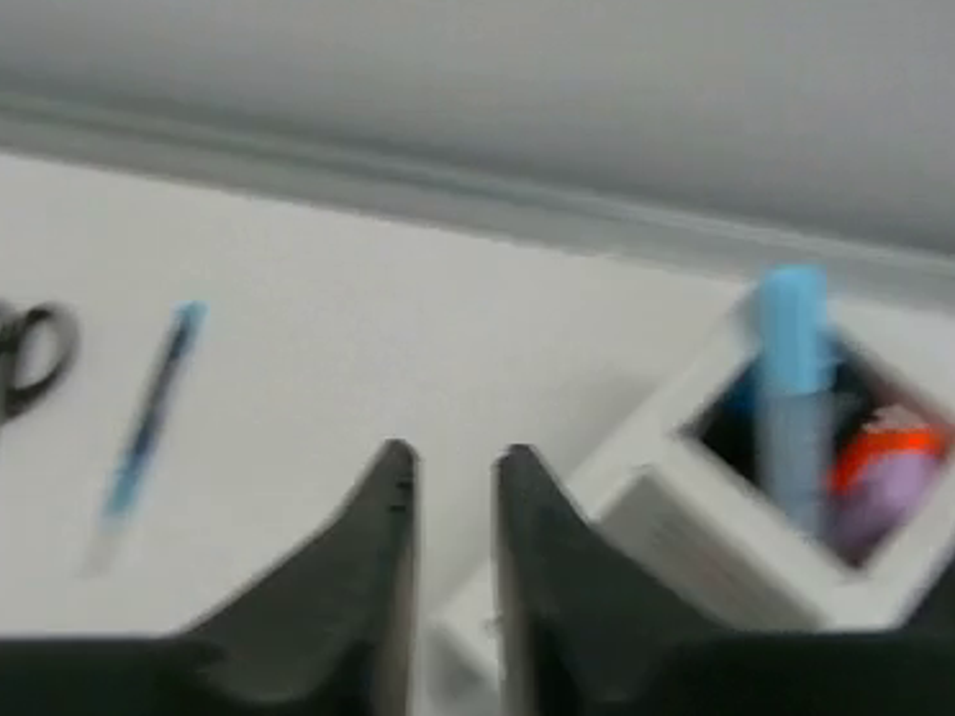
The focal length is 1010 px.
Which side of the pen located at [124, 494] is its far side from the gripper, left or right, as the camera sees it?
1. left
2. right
1.
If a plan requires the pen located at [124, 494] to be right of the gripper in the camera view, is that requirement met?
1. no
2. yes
1.
